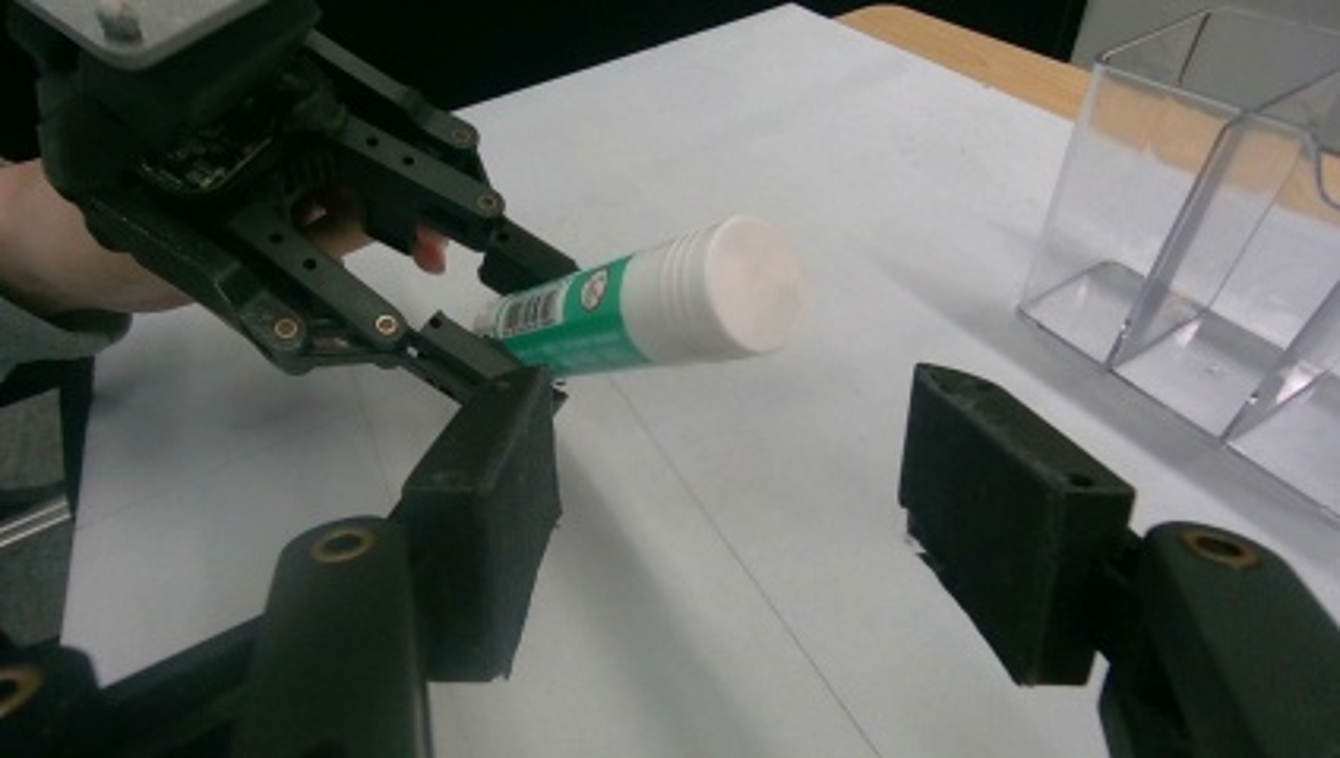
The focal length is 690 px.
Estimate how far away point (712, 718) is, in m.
0.184
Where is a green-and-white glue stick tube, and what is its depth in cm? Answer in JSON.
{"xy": [696, 301], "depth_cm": 12.8}
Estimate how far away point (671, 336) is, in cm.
13.6
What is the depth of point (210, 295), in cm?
16.0
